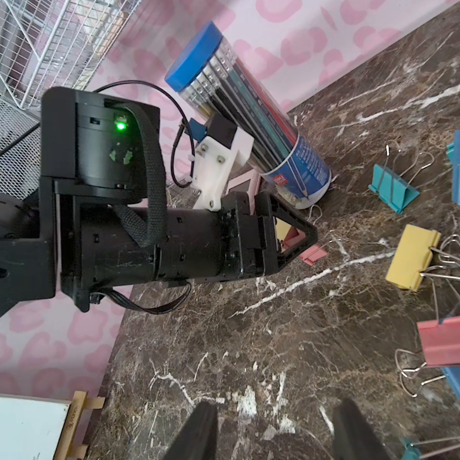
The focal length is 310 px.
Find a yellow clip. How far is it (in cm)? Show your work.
Position in the image: (412, 257)
Endpoints: (400, 287), (423, 229)
Apparent size = √((423 - 400)² + (287 - 229)²) = 62 px
Real size ≈ 5.1 cm
Distance = focal length · real size / apparent size = 310 · 5.1 / 62 = 25.5 cm
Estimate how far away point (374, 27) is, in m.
0.43
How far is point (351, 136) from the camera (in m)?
0.40
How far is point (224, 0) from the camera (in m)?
0.44
